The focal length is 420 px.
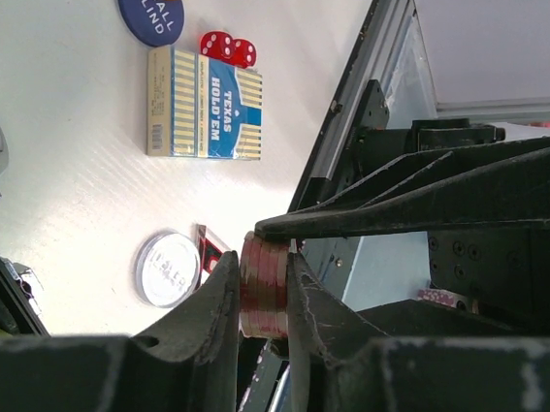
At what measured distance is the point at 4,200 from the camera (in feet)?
0.631

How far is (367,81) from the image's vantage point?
522 millimetres

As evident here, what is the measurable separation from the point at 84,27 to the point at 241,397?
0.989ft

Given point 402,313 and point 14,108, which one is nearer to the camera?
point 402,313

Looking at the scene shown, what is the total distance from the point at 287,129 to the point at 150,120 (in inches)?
6.35

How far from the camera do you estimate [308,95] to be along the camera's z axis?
41.5 centimetres

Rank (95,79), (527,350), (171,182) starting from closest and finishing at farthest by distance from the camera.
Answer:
(527,350), (95,79), (171,182)

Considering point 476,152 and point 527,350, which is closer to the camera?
point 527,350

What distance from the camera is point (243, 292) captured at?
0.141m

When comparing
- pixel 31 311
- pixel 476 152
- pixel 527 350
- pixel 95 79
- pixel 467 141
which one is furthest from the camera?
pixel 467 141

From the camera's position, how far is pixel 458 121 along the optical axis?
1.374 feet

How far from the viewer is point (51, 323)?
0.215 metres

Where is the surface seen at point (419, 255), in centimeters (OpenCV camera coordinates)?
(26.1, 9.0, 75.5)

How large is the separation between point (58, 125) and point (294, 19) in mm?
253

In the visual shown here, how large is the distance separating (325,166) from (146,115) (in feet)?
0.763

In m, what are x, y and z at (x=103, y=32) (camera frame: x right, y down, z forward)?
(-0.095, -0.096, 0.228)

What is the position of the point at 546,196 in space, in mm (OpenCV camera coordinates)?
(73, -3, 112)

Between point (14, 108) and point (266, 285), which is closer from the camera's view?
point (266, 285)

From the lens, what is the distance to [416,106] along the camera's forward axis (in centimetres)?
69.5

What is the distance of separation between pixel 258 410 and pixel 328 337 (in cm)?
34.6

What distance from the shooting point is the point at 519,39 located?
645mm

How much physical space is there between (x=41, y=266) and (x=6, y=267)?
4.6 centimetres

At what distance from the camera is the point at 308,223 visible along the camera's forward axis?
0.143 meters
